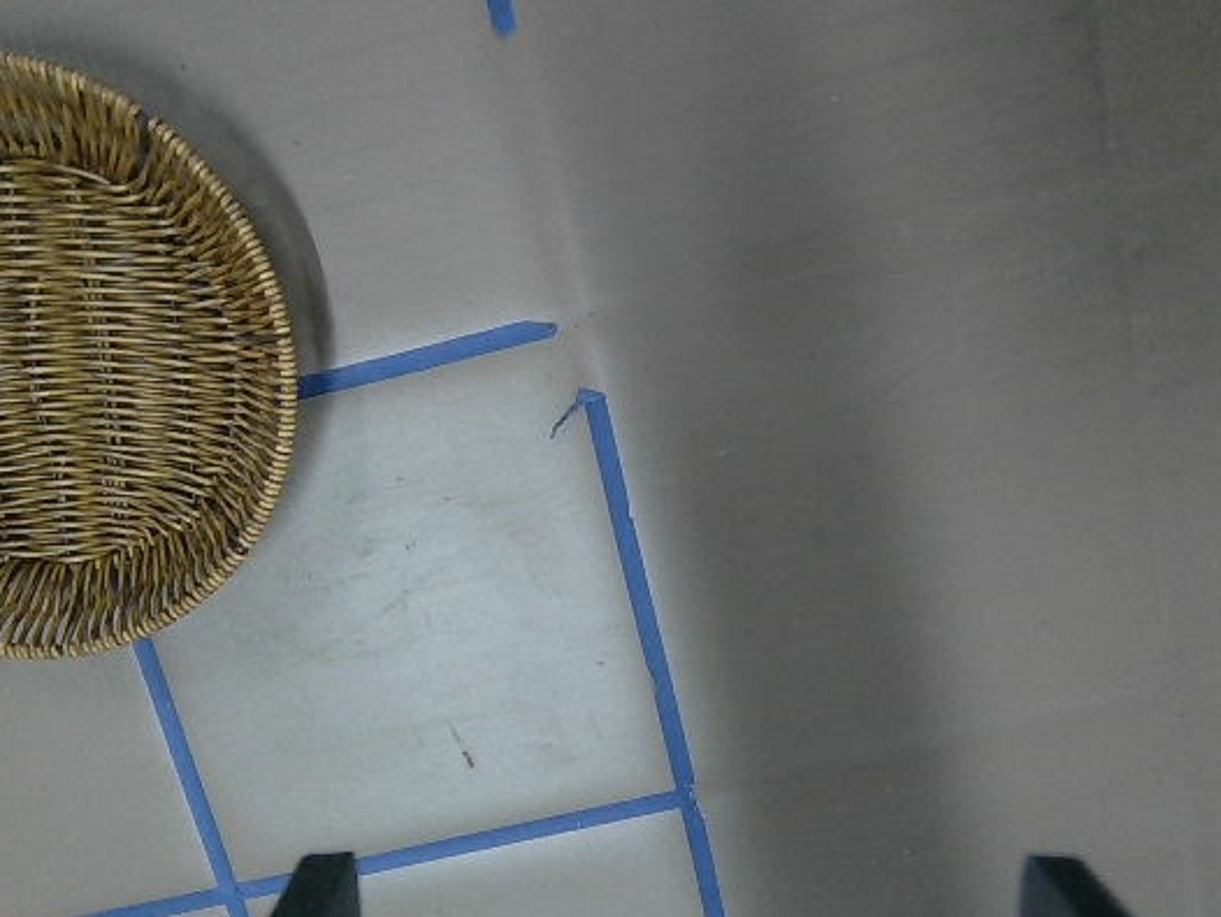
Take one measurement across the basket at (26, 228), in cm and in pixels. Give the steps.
Actual span ≈ 24.5 cm
Edge pixels: (62, 68), (62, 655)
Apparent span = 655 − 68 = 587 px
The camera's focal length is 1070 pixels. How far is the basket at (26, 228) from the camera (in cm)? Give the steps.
Distance = focal length × actual span / apparent span = 1070 × 24.5 / 587 = 44.7 cm
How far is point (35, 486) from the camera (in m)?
0.485
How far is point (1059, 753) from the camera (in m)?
0.517
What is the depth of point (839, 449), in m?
0.486
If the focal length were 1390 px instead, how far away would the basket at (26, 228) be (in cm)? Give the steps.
Distance = focal length × actual span / apparent span = 1390 × 24.5 / 587 = 58.0 cm
